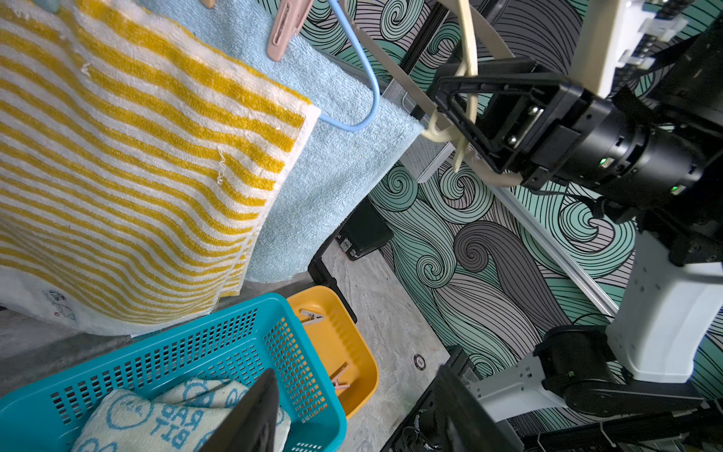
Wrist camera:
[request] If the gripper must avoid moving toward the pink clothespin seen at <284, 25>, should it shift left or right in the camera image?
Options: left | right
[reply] right
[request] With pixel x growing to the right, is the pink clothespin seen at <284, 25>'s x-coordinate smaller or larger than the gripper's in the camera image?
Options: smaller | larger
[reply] smaller
